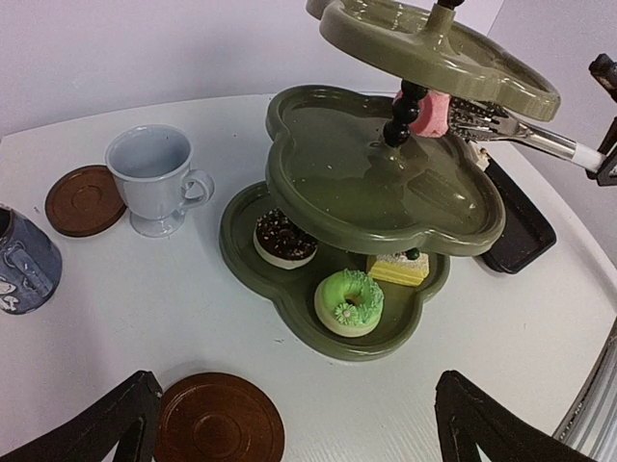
Q1. Should the green doughnut cake located at <349, 300> go down or up in the frame in order to reach the brown coaster located at <221, 422>?
A. down
B. up
A1. A.

Q2. Direction in the image for moving the pink cake located at <429, 115> to the green doughnut cake located at <349, 300>? Choose up or down.
A. up
B. down
A2. B.

Q3. Would a 10 centimeters forward shift leave the gripper's fingertips beyond the pink cake located at <429, 115>?
A. Yes
B. No
A3. B.

Q4. Imagine someone sliding the brown coaster located at <221, 422> over to the blue-grey pot located at <23, 261>. Right or left, in the image?
A. right
B. left
A4. B.

Q5. The green doughnut cake located at <349, 300> is the target. Which way does the brown coaster located at <221, 422> have to move in the image to reach it, right or left?
A. left
B. right
A5. B.

Q6. Compared with the chocolate cake located at <284, 238>, is the blue-grey pot located at <23, 261> farther from the camera or closer to it?
A. farther
B. closer
A6. B.

Q7. hey, in this photo is the yellow cake located at <397, 268> on the left or right side of the blue-grey pot located at <23, 261>?
A. left
B. right
A7. B.

Q8. With respect to the picture, does the yellow cake located at <397, 268> head down or up to reach the brown coaster located at <221, 422>?
A. down
B. up
A8. A.

